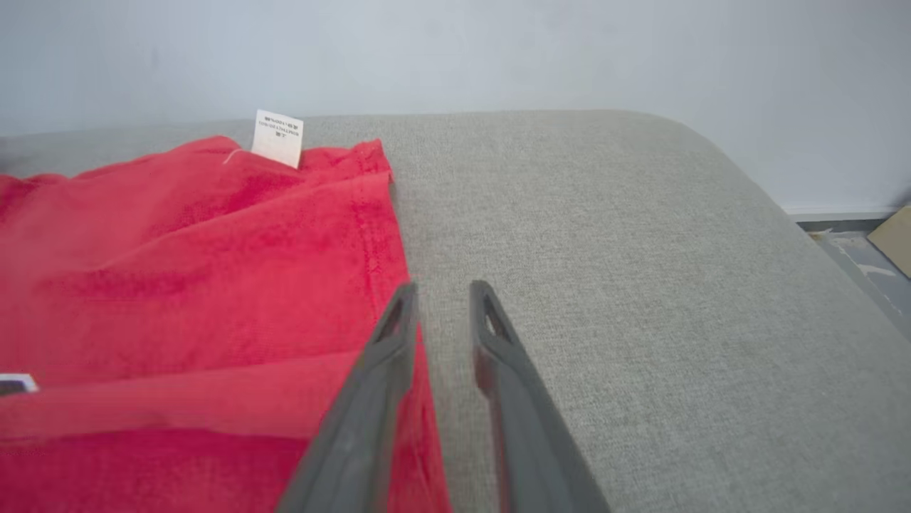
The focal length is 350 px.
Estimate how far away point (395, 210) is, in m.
0.192
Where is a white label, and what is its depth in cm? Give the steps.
Pixel: (276, 134)
Edge pixels: (254, 132), (301, 144)
Size in pixels = sqrt((301 - 254)^2 + (144 - 132)^2) = 49 px
True size ≈ 2.9 cm
Distance from the camera = focal length * true size / size in pixels = 350 * 2.9 / 49 = 20.7 cm
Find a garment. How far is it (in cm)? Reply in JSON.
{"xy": [203, 271], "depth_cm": 15.1}
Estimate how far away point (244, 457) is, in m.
0.111
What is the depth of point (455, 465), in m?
0.117
